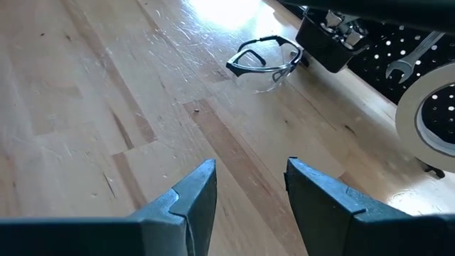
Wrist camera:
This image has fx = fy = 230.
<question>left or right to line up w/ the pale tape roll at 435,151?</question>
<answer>right</answer>
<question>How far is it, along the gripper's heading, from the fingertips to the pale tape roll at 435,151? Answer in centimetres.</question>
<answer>approx. 12.8 cm</answer>
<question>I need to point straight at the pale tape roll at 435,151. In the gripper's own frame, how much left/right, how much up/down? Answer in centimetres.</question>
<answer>21.0 cm to the right; 5.5 cm down</answer>
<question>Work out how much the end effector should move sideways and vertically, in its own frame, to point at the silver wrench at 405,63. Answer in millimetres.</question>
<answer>210 mm to the right; 31 mm up</answer>
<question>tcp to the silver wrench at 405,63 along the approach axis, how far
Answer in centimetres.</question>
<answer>approx. 20.6 cm</answer>
